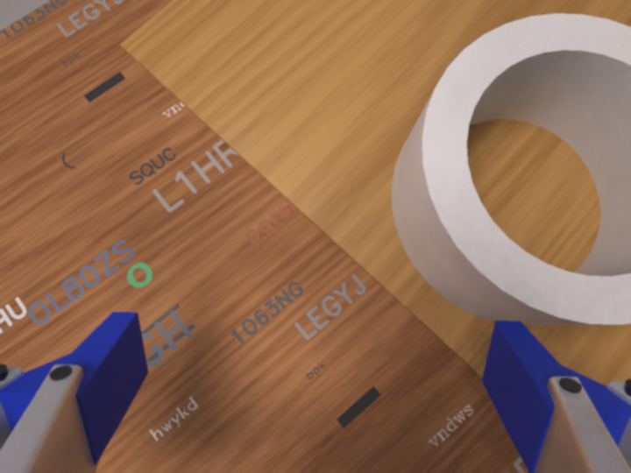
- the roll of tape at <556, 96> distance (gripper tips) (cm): 14
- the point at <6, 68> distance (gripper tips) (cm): 19
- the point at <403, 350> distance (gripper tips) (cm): 5
